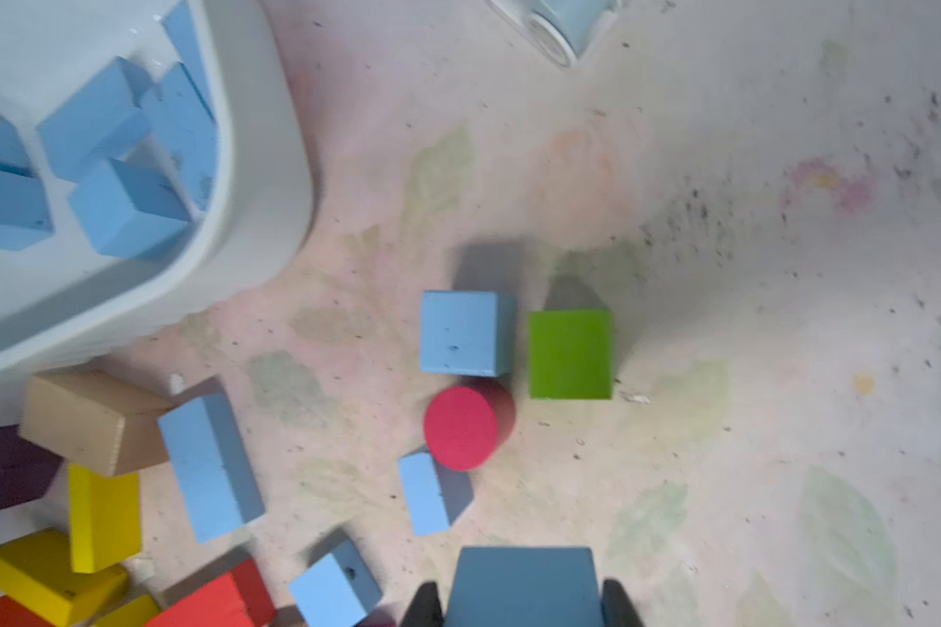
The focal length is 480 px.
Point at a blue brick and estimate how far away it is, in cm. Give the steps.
Location: (199, 429)
Endpoints: (189, 401), (232, 530)
Size in the image = √((232 − 189)² + (530 − 401)²) = 136 px
Real size ≈ 6.0 cm
Distance from the camera = focal length × real size ÷ size in the image = 480 × 6.0 ÷ 136 = 21.2 cm
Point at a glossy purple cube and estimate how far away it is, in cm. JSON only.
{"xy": [3, 471], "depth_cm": 24.0}
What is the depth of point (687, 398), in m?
0.192
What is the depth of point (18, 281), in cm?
27.6
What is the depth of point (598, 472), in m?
0.200
